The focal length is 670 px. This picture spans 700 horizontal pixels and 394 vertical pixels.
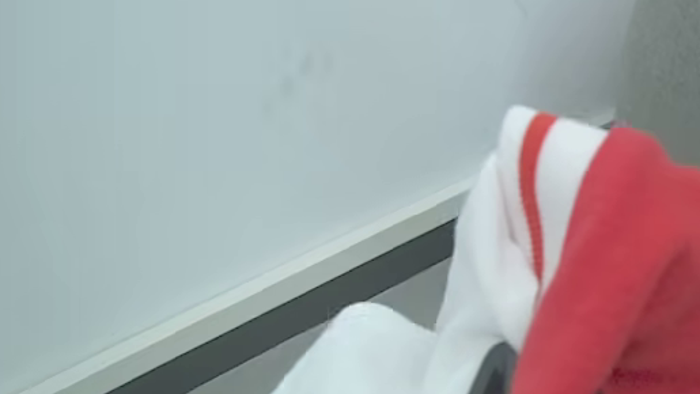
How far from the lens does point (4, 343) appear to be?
456mm

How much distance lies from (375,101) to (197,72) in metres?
0.121

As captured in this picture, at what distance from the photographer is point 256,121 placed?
46.5 centimetres

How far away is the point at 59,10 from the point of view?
15.38 inches

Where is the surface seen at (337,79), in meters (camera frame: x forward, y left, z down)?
(0.476, 0.004, -0.076)

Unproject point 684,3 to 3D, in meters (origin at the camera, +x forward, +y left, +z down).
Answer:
(0.369, -0.189, -0.114)

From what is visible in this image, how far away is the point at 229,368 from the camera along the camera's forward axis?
53.5 cm

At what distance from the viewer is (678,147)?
0.391 m

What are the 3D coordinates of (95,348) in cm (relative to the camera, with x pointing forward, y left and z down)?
(48.6, 16.8, 10.4)

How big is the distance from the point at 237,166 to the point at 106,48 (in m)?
0.101

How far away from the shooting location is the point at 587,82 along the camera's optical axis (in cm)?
58.0

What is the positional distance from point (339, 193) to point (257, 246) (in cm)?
7.0

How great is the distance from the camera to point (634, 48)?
16.29 inches

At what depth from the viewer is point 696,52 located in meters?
0.364

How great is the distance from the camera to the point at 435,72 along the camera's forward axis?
0.507 meters
